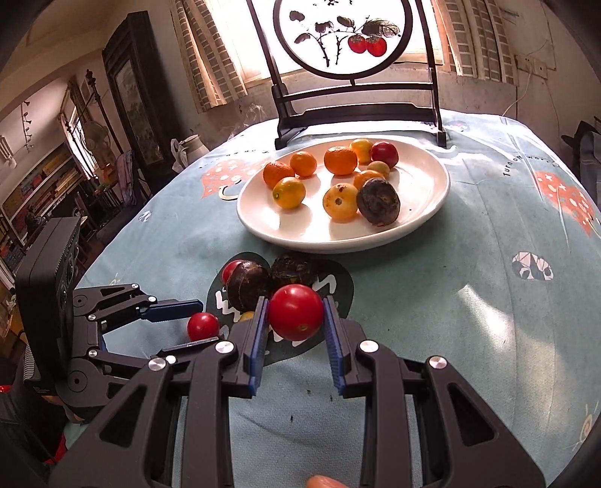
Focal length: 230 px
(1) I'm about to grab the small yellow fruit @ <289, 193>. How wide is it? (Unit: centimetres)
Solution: around 3.7 cm
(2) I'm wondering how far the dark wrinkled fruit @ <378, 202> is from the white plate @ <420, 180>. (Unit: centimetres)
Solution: around 10.7 cm
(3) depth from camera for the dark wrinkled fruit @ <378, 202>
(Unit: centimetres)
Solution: around 19.5 cm
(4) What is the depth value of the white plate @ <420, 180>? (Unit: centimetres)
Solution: around 25.1 cm
